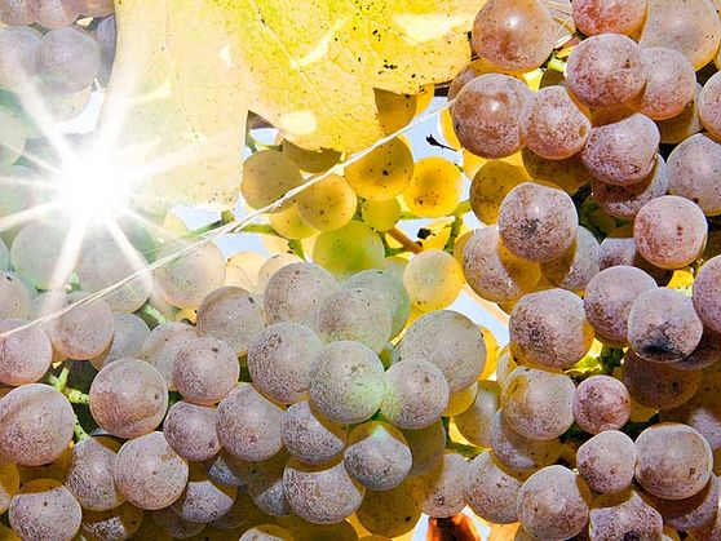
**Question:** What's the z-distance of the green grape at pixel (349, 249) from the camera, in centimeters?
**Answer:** Seen from the camera, the green grape at pixel (349, 249) lies at a depth of 31.6cm.

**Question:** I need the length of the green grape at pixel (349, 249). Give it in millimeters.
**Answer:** Judging from the image, the green grape at pixel (349, 249) is about 14mm long.

